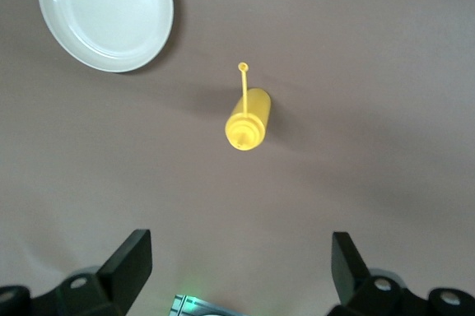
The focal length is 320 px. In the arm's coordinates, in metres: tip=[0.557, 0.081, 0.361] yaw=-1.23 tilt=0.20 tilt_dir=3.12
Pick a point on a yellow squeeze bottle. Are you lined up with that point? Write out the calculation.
Yellow squeeze bottle: at (245, 126)
Going straight down, the gripper lands at: (272, 93)
Offset right in the picture ≈ -0.025 m
Offset up in the picture ≈ -0.006 m
Picture right, in the arm's axes = (cos(yaw), sin(yaw)) = (cos(-1.23), sin(-1.23)) = (0.334, -0.942)
Picture up, in the arm's axes = (-sin(yaw), cos(yaw)) = (0.942, 0.334)
Move = offset right × picture right + offset up × picture up = -0.025 × (0.334, -0.942) + (-0.006) × (0.942, 0.334) = (-0.014, 0.022) m
New position = tip + move = (0.557, 0.081) + (-0.014, 0.022) = (0.543, 0.103) m
Distance to move = √((-0.014)² + 0.022²) = 0.026 m
Lined up (within 0.02 m)? 0.026 ≥ 0.02, so no
